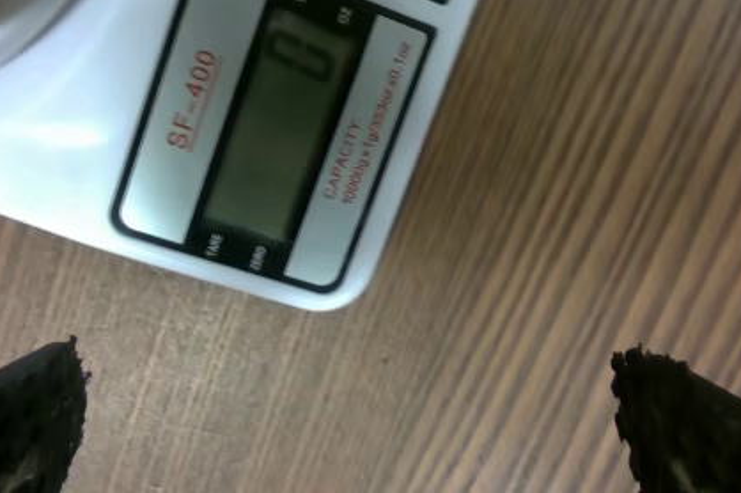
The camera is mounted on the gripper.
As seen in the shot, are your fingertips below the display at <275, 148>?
yes

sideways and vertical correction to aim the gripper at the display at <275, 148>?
0.8 in to the left and 0.8 in up

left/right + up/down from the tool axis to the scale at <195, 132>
1.5 in to the left and 1.0 in up

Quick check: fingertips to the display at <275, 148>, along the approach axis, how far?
2.0 in

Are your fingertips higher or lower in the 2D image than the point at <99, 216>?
lower

